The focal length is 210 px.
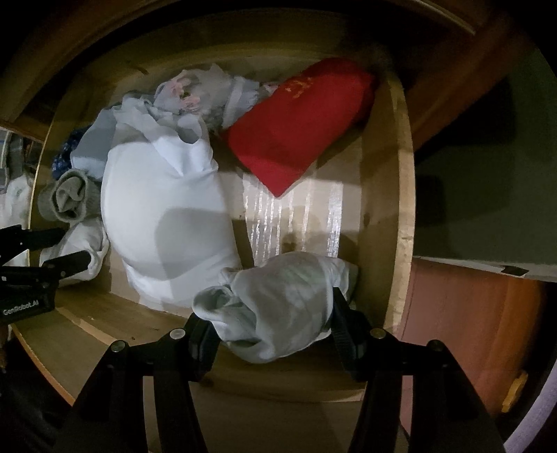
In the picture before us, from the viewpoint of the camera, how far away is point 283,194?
0.557ft

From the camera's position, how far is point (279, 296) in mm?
91

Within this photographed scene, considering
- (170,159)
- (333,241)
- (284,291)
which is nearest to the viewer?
(284,291)

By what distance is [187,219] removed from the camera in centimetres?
13.9

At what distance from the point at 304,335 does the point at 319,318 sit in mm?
10

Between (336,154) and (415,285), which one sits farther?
(415,285)

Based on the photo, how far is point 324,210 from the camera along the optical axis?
0.547 feet

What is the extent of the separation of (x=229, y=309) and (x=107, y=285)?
0.22m

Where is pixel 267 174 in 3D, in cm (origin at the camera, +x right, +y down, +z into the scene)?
(-0.8, -4.8, 15.6)

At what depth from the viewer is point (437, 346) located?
0.201ft

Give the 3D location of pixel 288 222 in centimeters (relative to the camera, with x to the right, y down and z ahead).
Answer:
(0.9, -1.3, 17.0)

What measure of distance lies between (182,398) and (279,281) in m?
0.06

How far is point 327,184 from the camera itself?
0.17 meters

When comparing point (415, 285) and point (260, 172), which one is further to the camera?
point (415, 285)

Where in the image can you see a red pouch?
(299, 125)

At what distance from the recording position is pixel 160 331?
0.471 ft

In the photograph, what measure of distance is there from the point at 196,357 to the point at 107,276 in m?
0.21

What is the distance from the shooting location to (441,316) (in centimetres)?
51.7
